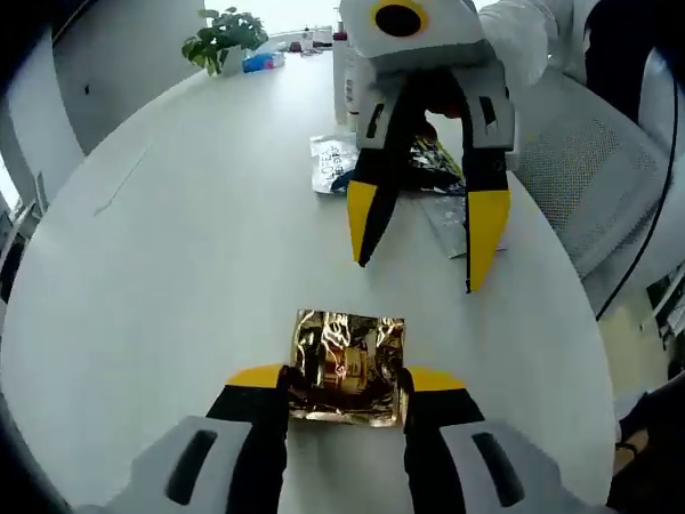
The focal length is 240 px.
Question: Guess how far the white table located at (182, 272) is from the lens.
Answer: 16.1 cm

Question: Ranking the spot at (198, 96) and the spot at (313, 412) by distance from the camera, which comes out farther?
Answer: the spot at (198, 96)

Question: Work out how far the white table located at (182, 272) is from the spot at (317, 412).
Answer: 14.4 cm

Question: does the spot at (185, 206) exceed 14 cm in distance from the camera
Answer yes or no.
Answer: yes

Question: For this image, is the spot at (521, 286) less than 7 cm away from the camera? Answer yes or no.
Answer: no

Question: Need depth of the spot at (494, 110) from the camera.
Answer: 9.0 cm

